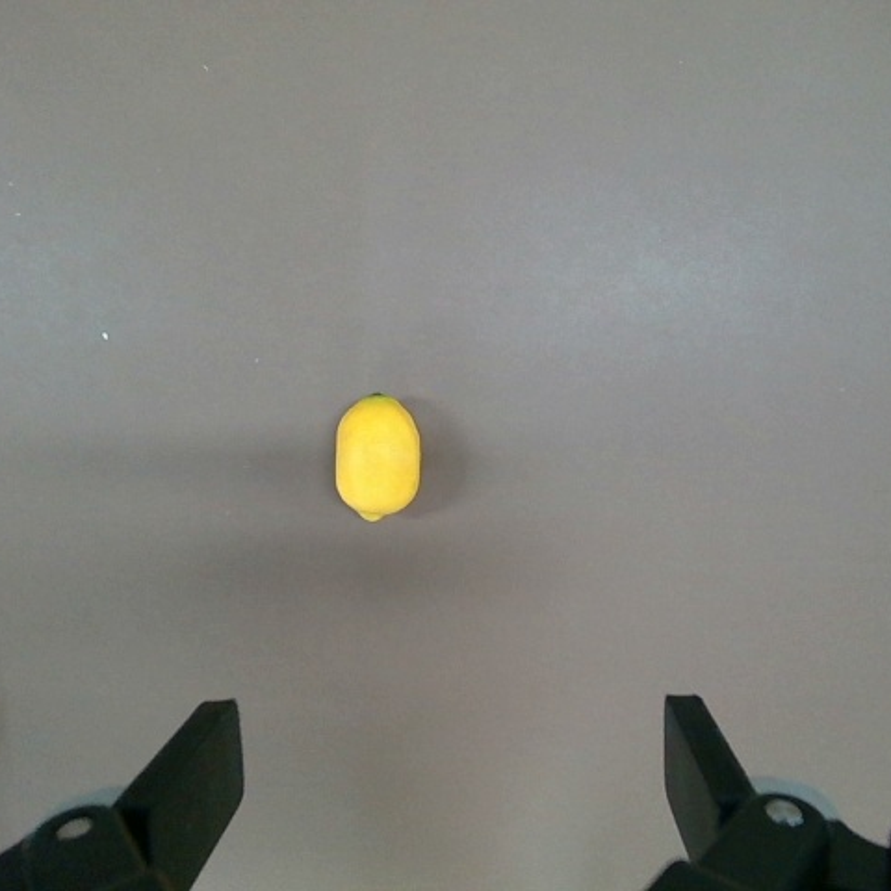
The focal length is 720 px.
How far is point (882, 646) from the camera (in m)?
0.570
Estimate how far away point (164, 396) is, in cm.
55.7
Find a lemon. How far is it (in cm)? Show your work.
Position in the image: (377, 444)
Edges: (378, 394), (378, 520)
Span in the image = 520 - 394 = 126 px
Physical span ≈ 9.1 cm
Depth = focal length · physical span / span in the image = 720 · 9.1 / 126 = 52.0 cm
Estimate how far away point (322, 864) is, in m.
0.611
